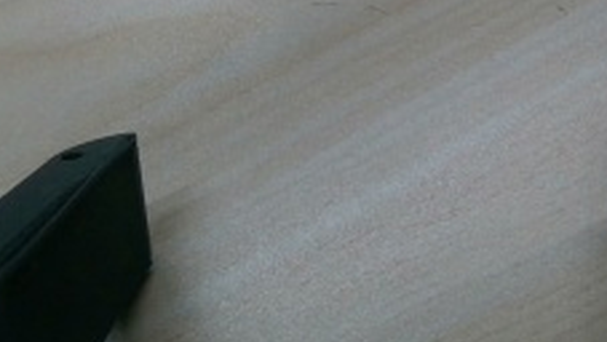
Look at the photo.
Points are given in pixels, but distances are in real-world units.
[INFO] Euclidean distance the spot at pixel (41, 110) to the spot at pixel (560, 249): 0.103 meters
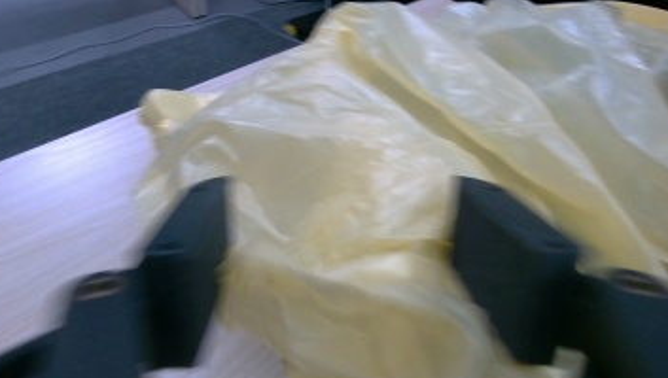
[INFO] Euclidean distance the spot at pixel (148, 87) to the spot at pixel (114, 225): 1.173 meters
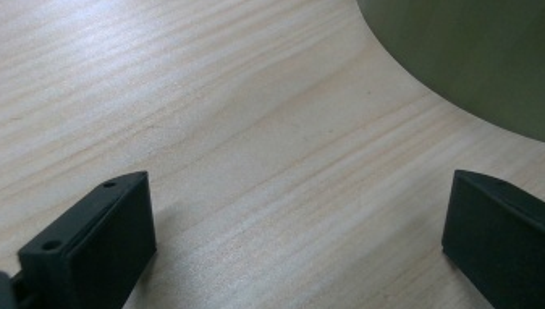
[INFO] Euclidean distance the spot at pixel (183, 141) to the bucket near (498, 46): 0.100 meters
